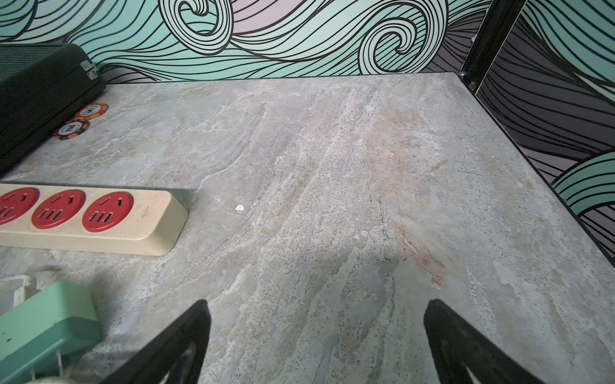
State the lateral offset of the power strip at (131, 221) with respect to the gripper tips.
Maybe 15.1 centimetres to the left.

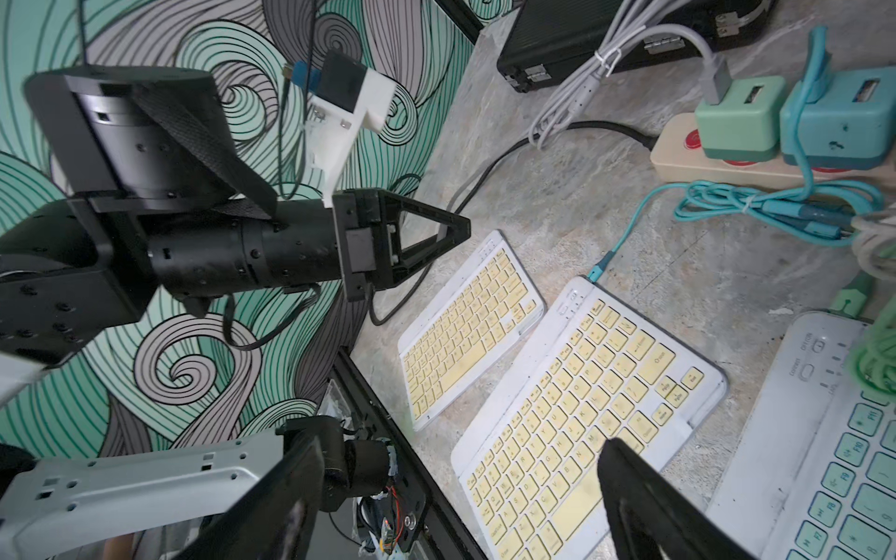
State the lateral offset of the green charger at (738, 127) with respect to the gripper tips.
Maybe 17.9 centimetres to the right.

